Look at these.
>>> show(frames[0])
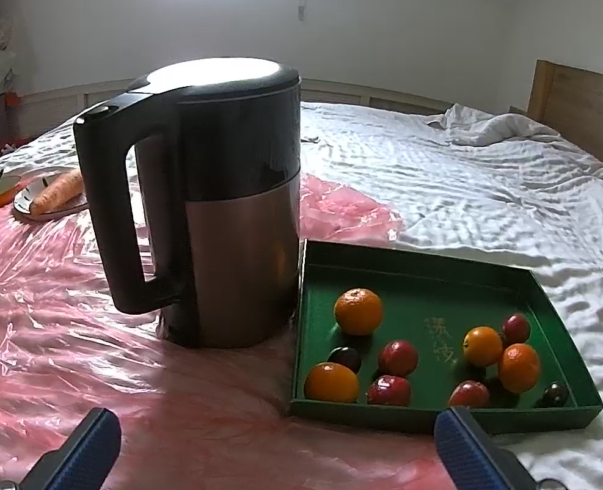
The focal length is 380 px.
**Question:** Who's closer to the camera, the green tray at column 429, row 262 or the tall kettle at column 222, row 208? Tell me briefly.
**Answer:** The tall kettle, I think.

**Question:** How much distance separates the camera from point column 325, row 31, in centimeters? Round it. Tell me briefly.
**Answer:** Its depth is about 177 cm.

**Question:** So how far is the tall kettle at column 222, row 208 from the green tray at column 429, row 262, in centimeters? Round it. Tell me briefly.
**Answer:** Looks like 27 cm.

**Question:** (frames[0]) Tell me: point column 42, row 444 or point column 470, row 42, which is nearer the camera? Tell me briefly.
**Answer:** Point column 42, row 444 sits closer.

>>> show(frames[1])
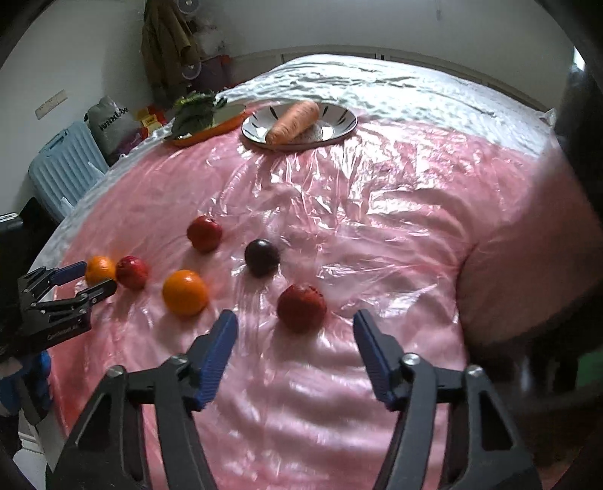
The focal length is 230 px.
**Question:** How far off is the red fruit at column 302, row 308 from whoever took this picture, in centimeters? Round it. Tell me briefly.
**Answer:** I'd say 14 cm.

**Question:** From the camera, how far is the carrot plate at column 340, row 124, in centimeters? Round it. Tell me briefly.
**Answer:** 35 cm.

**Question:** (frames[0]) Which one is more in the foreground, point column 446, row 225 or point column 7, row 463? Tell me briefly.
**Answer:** Point column 7, row 463 is in front.

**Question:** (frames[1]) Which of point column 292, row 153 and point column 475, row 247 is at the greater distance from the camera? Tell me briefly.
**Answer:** My answer is point column 292, row 153.

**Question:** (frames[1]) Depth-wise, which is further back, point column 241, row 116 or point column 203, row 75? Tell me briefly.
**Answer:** The more distant is point column 203, row 75.

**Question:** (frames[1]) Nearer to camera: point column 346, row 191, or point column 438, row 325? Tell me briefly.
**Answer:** Should be point column 438, row 325.

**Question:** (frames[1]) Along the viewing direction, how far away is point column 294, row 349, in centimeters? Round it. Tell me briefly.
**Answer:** Its depth is about 14 cm.

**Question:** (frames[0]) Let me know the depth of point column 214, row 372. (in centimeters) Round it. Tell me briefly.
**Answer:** I'd say 28 cm.

